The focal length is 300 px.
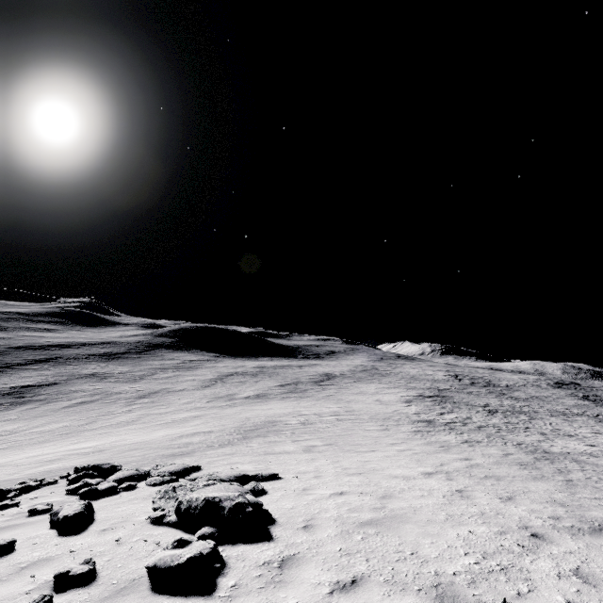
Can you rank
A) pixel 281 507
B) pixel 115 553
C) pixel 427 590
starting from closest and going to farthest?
pixel 427 590 → pixel 115 553 → pixel 281 507

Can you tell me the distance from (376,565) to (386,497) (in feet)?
11.6

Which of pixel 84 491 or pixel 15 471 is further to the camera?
pixel 15 471

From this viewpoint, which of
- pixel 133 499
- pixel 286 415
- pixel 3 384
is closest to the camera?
pixel 133 499

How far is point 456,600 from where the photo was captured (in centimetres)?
366

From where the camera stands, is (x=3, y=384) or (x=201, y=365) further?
(x=201, y=365)

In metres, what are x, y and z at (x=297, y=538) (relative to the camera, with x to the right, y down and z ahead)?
(-0.08, 4.25, 5.40)

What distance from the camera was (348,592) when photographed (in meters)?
3.82

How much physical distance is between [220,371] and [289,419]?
38885mm

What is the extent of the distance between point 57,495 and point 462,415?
31.3 metres

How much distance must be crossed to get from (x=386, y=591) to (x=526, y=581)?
195cm

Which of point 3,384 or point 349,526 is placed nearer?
point 349,526

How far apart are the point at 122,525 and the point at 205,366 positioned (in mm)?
62945

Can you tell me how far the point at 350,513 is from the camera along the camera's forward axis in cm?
652

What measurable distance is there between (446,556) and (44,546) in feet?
23.3

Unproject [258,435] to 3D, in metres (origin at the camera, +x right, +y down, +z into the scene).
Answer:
(-2.71, 8.49, 19.06)

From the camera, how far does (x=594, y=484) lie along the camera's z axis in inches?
366

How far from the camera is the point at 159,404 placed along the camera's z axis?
35.9 m

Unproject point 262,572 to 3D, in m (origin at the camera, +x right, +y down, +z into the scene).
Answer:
(-0.57, 3.92, 4.36)

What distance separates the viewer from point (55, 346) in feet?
261

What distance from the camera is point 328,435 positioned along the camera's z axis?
60.2 feet

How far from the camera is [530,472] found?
10531mm

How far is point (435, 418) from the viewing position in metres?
26.5
